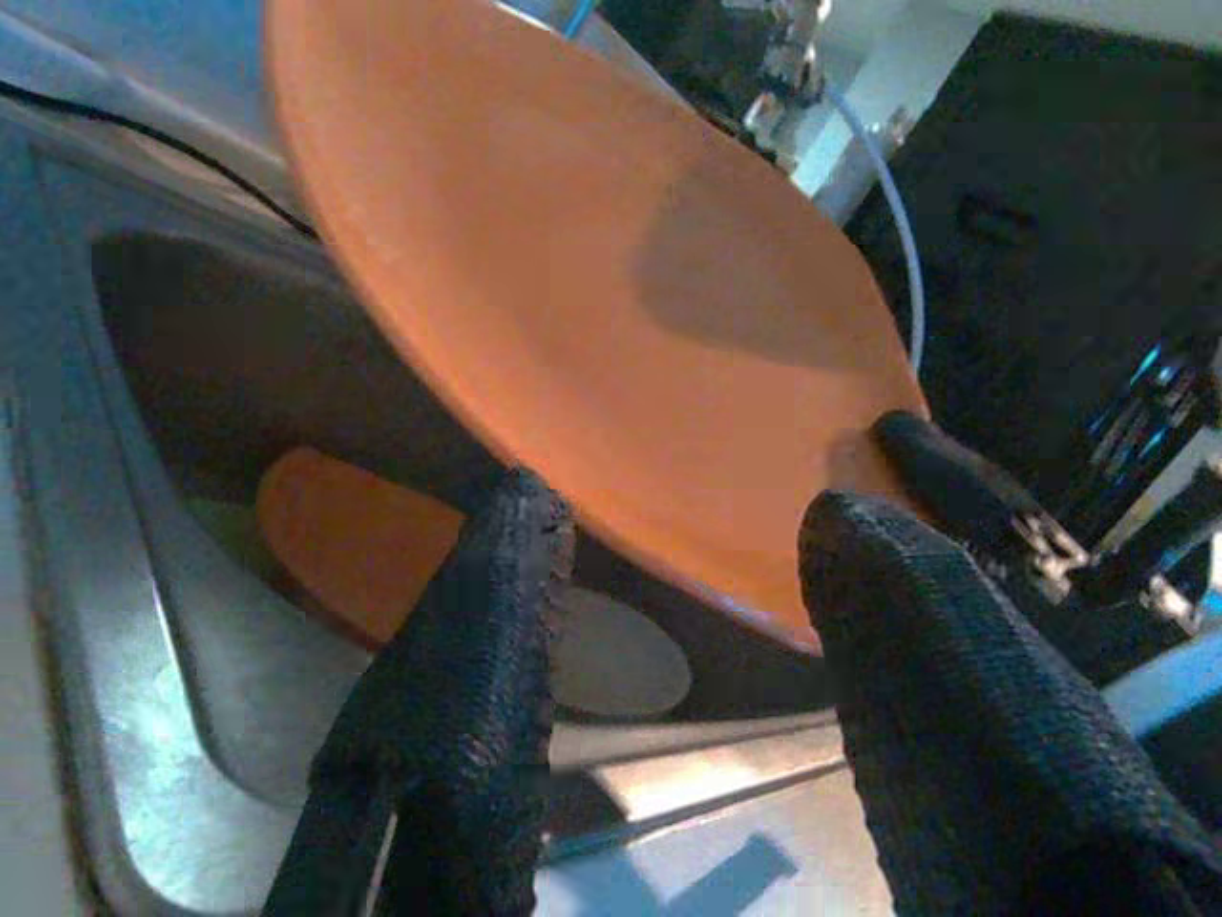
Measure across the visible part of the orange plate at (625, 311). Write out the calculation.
Physical span ≈ 20.8 cm
Opposite edges: (270, 67), (892, 494)
Span in pixels = sqrt((892 - 270)^2 + (494 - 67)^2) = 754 px
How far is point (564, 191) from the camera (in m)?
0.254
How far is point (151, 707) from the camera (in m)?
0.141
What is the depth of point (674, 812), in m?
0.228
